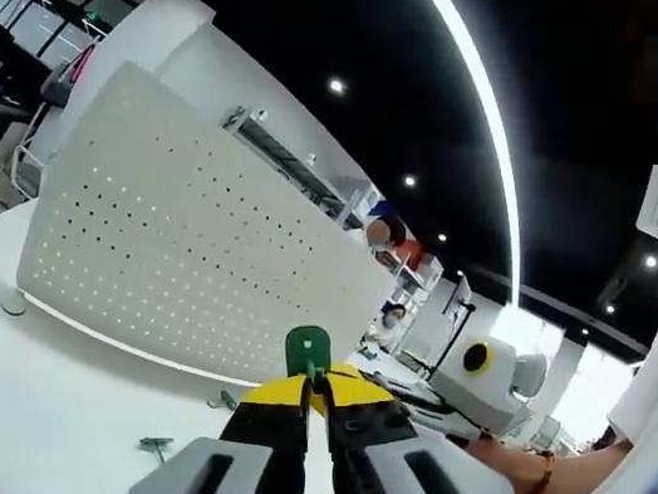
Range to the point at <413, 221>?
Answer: It's roughly 193.1 in from the lens.
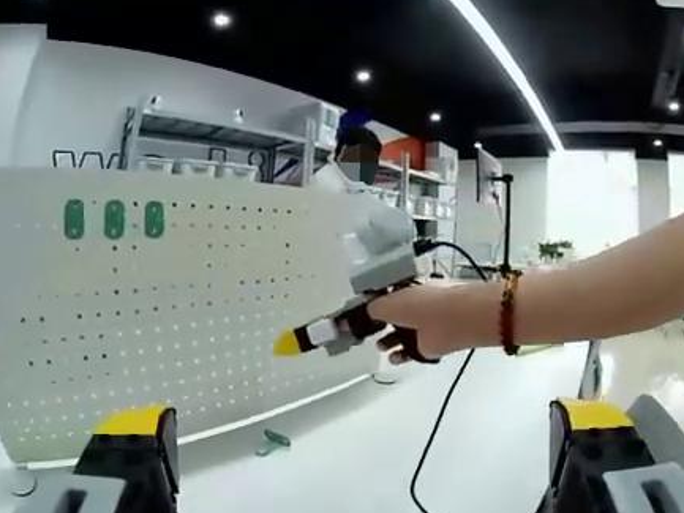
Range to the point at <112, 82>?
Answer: It's roughly 78.6 in from the lens.
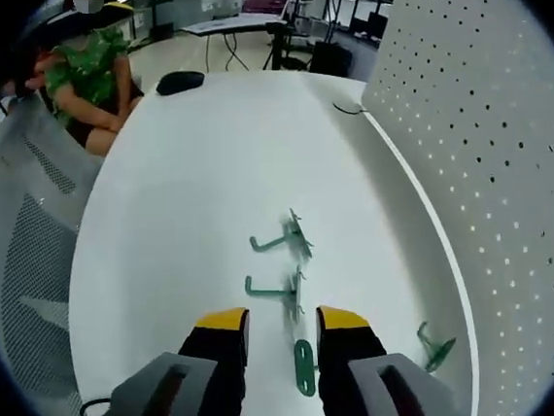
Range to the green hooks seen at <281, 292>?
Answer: It's roughly 5.8 in from the lens.
